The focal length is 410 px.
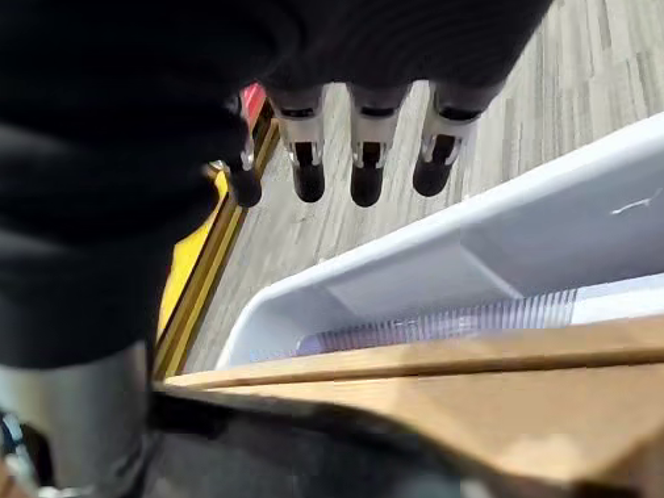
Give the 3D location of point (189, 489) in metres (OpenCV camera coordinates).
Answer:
(-0.052, 0.088, 0.148)

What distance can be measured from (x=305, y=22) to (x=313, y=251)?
132.7cm

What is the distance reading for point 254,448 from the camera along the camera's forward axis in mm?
141

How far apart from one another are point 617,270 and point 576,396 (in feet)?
0.520

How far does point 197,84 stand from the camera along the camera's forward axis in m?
0.057

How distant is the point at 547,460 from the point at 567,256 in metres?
0.176

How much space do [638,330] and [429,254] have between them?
0.652ft

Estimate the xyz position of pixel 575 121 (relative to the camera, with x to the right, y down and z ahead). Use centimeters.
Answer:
(46.2, -24.2, 82.6)

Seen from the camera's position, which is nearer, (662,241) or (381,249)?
(662,241)

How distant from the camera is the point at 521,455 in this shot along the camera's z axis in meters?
0.113

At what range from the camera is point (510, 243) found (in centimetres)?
27.3

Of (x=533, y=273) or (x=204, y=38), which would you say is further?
(x=533, y=273)

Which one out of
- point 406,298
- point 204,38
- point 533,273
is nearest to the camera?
point 204,38

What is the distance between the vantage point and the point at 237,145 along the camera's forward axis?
0.237ft

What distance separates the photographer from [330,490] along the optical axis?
0.119m

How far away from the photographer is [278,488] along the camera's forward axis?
128 millimetres

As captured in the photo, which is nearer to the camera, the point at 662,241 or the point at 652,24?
the point at 662,241

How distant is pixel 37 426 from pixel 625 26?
3.534ft

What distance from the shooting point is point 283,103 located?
0.112 metres

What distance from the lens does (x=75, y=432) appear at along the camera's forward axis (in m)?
0.082

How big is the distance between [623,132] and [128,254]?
0.234 metres

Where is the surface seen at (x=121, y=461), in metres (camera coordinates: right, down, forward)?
(-0.052, 0.052, 0.098)

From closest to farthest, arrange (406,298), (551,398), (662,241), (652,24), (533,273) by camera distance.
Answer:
(551,398) < (662,241) < (533,273) < (406,298) < (652,24)
